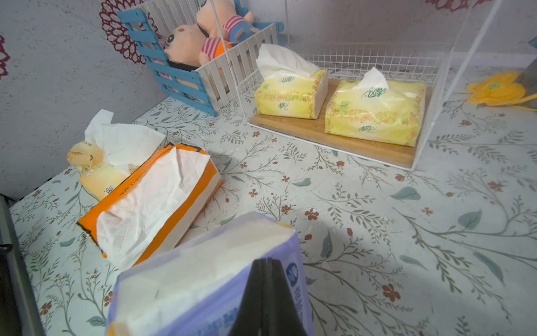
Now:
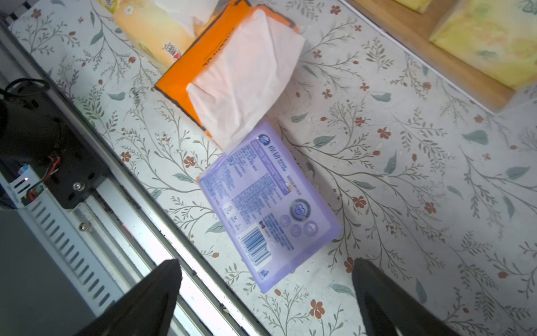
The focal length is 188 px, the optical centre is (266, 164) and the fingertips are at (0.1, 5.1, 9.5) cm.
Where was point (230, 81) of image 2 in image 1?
[139, 201]
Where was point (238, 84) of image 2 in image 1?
[146, 201]
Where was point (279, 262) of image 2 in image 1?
out of view
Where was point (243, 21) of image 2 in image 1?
[161, 157]
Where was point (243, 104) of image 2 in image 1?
[146, 218]
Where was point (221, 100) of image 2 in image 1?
[126, 219]
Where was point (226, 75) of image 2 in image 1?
[139, 197]
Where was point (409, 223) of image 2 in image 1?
[371, 324]
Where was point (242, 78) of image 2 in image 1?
[150, 196]
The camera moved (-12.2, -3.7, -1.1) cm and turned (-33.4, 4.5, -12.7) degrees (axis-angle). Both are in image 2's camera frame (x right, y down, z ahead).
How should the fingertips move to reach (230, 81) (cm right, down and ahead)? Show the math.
Same point in image 1: (139, 201)
Lens distortion: small
Corrected for the turn = (139, 201) rotated by (33.4, -4.5, 12.7) degrees = (108, 49)
Shift in x = 108 − 230 = -122 px
Pixels from centre = 108 − 266 = -158 px
Depth = (focal length × move right − pixels from centre × move ahead) / shift = (188 × (-12.2) − (-158) × (-1.1)) / (-122) = (-2293.6 − 173.8) / (-122) = -2467.4 / (-122) = 20.2 cm
Right of the camera ≈ -3.9 cm
Down from the camera ≈ -8.4 cm
From the fingertips = (right, down, depth) − fingertips = (-3.9, -8.4, 20.2) − (0.1, 5.1, 9.5) = (-4.0, -13.5, 10.7) cm
Between the fingers? no
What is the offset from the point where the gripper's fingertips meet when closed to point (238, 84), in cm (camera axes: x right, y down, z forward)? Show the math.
Same point in image 1: (146, 201)
Lens distortion: small
Corrected for the turn = (146, 201) rotated by (33.4, -4.5, 12.7) degrees = (116, 51)
Shift in x = 116 − 238 = -122 px
Pixels from centre = 116 − 266 = -150 px
Depth = (focal length × move right − pixels from centre × move ahead) / shift = (188 × (-12.2) − (-150) × (-1.1)) / (-122) = (-2293.6 − 165) / (-122) = -2458.6 / (-122) = 20.2 cm
Right of the camera ≈ -2.9 cm
Down from the camera ≈ -8.1 cm
From the fingertips = (right, down, depth) − fingertips = (-2.9, -8.1, 20.2) − (0.1, 5.1, 9.5) = (-3.0, -13.2, 10.7) cm
Between the fingers? no
